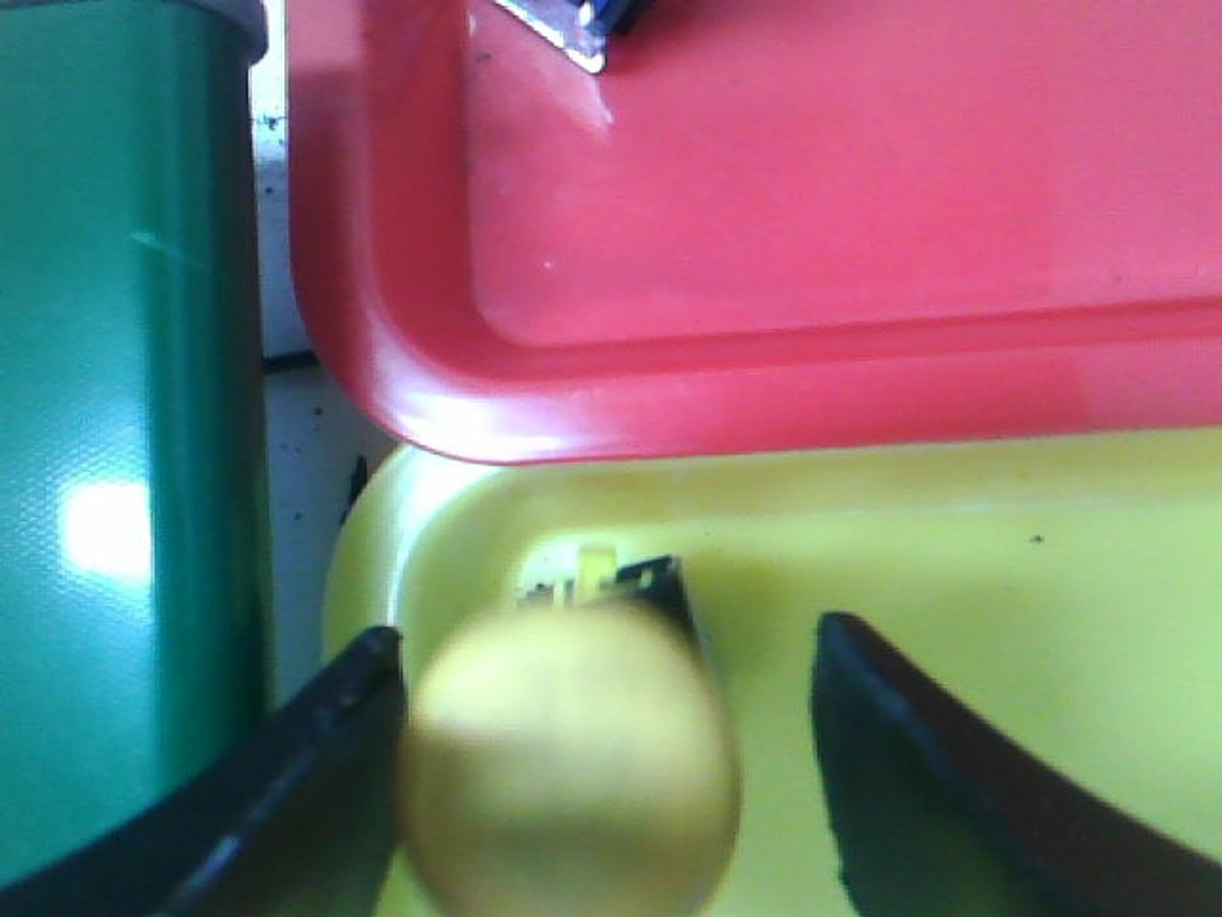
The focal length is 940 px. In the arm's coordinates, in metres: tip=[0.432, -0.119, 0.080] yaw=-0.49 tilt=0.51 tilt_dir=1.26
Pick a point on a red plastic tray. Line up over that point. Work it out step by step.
Red plastic tray: pixel (829, 220)
Spot straight below the gripper: (629, 694)
Offset right in the image ~ 0.035 m
Offset up in the image ~ 0.080 m
Image right, in the arm's axes = (cos(yaw), sin(yaw)) = (cos(-0.49), sin(-0.49)) = (0.882, -0.471)
Image up, in the arm's axes = (-sin(yaw), cos(yaw)) = (0.471, 0.882)
Move = offset right * image right + offset up * image up = 0.035 * (0.882, -0.471) + 0.080 * (0.471, 0.882) = (0.069, 0.054) m
Target = tip + move = (0.432, -0.119) + (0.069, 0.054) = (0.501, -0.065) m
Distance to move = sqrt(0.069**2 + 0.054**2) = 0.088 m
Lined up before moving (within 0.02 m)? 0.088 >= 0.02, so no
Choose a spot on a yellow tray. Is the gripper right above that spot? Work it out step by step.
Yellow tray: pixel (1041, 572)
Spot straight below the gripper: (629, 694)
Offset right in the image ~ 0.069 m
Offset up in the image ~ 0.014 m
Image right, in the arm's axes = (cos(yaw), sin(yaw)) = (cos(-0.49), sin(-0.49)) = (0.882, -0.471)
Image up, in the arm's axes = (-sin(yaw), cos(yaw)) = (0.471, 0.882)
Move = offset right * image right + offset up * image up = 0.069 * (0.882, -0.471) + 0.014 * (0.471, 0.882) = (0.067, -0.020) m
Target = tip + move = (0.432, -0.119) + (0.067, -0.020) = (0.499, -0.139) m
Distance to move = sqrt(0.067**2 + (-0.020)**2) = 0.070 m
Lined up (within 0.02 m)? 0.070 >= 0.02, so no
